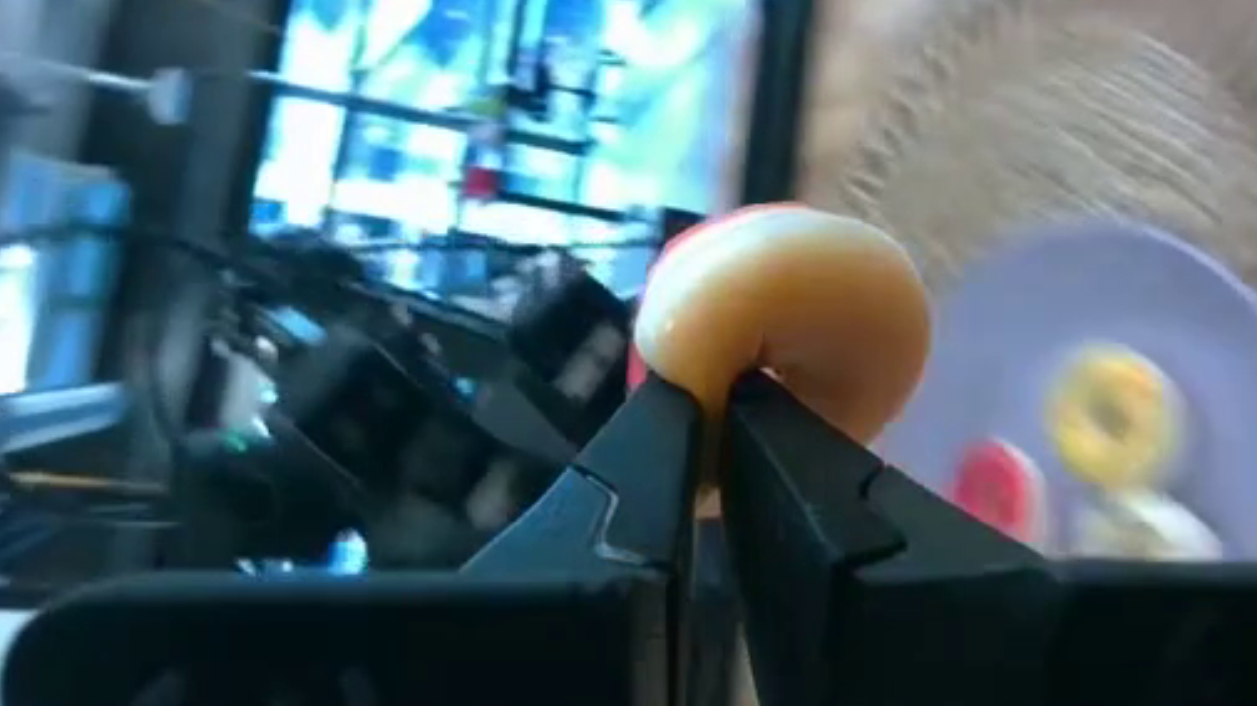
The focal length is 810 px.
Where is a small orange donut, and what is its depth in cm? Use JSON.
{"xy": [786, 297], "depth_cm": 9.9}
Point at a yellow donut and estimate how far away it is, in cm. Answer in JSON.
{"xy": [1111, 401], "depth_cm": 27.4}
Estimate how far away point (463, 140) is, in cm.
406.4
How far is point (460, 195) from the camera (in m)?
4.039
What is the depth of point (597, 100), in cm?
418.8
